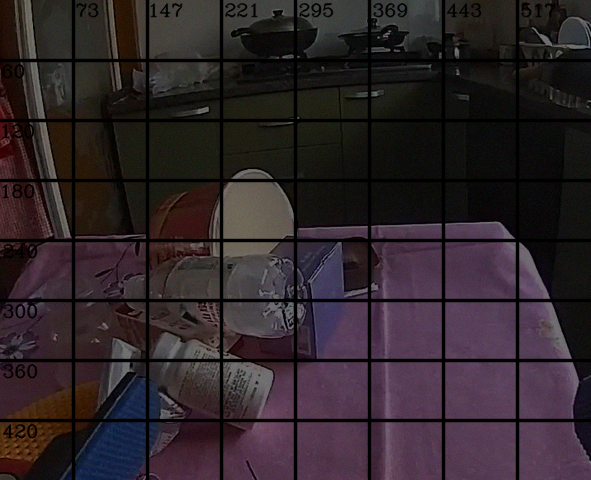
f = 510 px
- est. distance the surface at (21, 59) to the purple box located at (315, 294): 124.2cm.
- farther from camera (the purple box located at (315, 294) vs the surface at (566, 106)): The surface at (566, 106).
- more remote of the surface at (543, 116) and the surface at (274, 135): The surface at (274, 135).
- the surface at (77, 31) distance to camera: 155.2cm.
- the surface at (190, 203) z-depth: 42.1cm.
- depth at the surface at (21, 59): 117.7cm.
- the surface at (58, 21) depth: 139.6cm.
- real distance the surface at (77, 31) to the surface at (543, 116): 150.2cm.
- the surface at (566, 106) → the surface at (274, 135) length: 110.0cm.
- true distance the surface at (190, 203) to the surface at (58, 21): 136.3cm.
